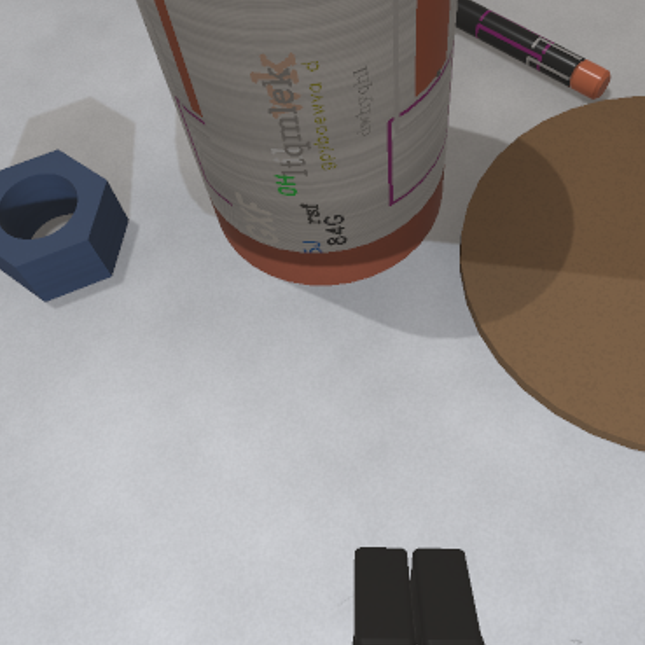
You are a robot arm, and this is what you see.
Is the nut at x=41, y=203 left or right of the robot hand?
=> left
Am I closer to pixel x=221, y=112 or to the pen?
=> pixel x=221, y=112
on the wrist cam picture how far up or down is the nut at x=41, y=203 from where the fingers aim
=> 2.0 centimeters up
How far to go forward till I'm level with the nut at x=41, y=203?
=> 11.7 centimeters
